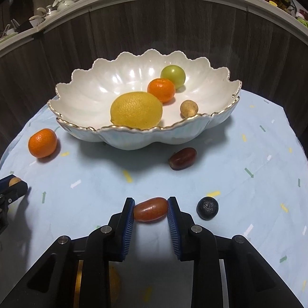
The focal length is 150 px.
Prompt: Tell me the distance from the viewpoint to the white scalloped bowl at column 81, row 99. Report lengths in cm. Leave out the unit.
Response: 22

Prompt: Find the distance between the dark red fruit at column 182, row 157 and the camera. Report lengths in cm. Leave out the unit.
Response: 15

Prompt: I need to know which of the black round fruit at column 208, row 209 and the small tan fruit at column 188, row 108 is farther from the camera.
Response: small tan fruit

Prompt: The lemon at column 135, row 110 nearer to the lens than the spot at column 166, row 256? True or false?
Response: false

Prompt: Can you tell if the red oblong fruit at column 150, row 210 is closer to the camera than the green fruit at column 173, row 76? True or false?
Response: true

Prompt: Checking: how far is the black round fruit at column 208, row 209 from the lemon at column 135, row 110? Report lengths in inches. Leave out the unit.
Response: 5

